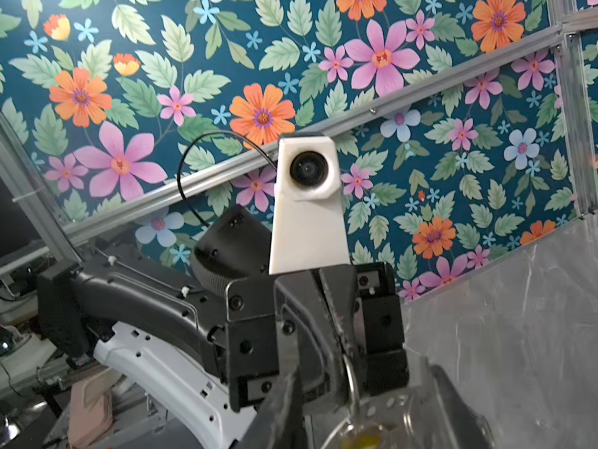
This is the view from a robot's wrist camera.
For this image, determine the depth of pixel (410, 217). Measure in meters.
Roughly 0.759 meters.
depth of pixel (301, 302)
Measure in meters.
Roughly 0.173 meters.
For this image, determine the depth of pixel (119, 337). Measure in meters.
Roughly 0.458 meters.
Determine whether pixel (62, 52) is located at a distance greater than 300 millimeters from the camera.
Yes.
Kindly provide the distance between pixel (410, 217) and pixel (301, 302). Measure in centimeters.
Roughly 63.8 centimeters.
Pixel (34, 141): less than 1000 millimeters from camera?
Yes.
